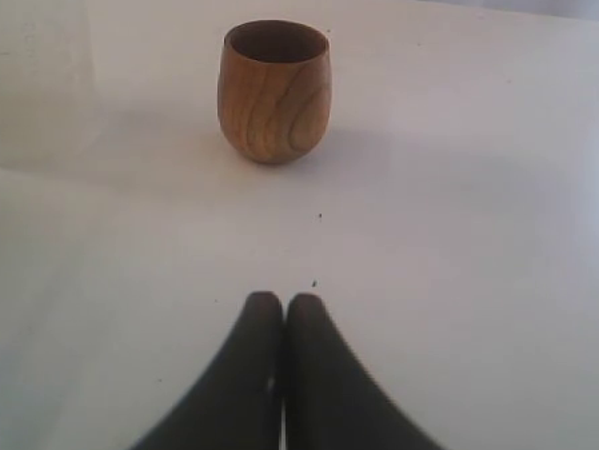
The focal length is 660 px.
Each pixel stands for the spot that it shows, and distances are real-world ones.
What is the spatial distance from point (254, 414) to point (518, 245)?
342 millimetres

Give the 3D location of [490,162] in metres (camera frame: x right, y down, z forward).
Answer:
(0.133, -0.044, 0.463)

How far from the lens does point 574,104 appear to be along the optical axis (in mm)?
537

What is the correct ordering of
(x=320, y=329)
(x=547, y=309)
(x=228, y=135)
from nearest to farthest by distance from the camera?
1. (x=320, y=329)
2. (x=547, y=309)
3. (x=228, y=135)

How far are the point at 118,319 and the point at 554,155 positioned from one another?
0.323m

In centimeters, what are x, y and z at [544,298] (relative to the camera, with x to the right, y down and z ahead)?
(13.1, 3.9, 36.1)

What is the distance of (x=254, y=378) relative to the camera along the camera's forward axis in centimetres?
8.8

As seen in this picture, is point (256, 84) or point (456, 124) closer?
point (256, 84)

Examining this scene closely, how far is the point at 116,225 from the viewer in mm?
384

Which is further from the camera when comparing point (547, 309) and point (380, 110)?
point (380, 110)

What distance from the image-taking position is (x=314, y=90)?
1.319ft

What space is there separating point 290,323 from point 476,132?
0.418 m

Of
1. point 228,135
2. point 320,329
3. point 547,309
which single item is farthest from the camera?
point 228,135

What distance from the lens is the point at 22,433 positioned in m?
0.278

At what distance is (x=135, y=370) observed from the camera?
0.306 m

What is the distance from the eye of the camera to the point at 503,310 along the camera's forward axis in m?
0.352

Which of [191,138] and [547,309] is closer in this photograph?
[547,309]

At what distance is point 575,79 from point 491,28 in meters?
0.116

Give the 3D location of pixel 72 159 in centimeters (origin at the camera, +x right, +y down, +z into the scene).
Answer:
(-15.1, -4.4, 43.3)

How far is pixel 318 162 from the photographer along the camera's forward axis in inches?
17.70

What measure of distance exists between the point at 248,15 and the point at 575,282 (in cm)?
42.2

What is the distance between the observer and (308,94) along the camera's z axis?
0.400 metres

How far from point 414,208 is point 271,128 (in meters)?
0.103
